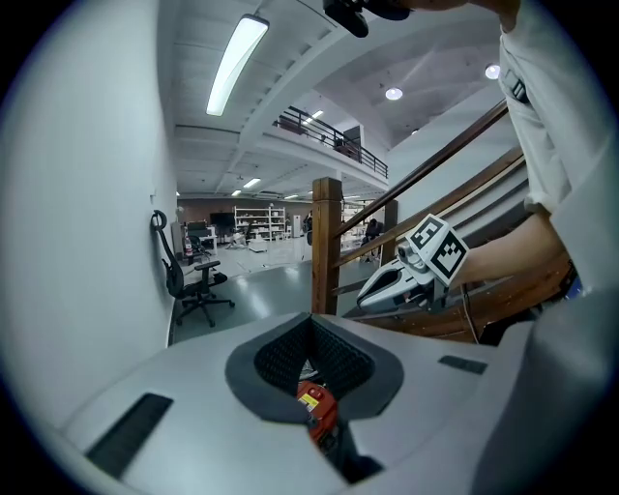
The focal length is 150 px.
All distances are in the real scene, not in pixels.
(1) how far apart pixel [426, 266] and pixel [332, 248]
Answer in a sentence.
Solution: The distance of pixel [426, 266] from pixel [332, 248] is about 0.83 metres.
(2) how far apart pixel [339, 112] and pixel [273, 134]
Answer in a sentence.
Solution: The distance of pixel [339, 112] from pixel [273, 134] is about 3.54 metres.
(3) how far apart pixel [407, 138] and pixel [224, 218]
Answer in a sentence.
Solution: The distance of pixel [407, 138] from pixel [224, 218] is about 6.05 metres.
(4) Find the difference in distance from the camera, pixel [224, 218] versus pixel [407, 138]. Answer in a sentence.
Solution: Pixel [224, 218] is farther from the camera than pixel [407, 138] by 3.77 metres.
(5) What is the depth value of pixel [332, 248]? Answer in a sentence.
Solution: The camera is separated from pixel [332, 248] by 1.00 metres.
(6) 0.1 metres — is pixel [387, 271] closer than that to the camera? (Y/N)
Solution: N
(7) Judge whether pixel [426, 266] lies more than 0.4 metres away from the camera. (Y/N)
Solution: N
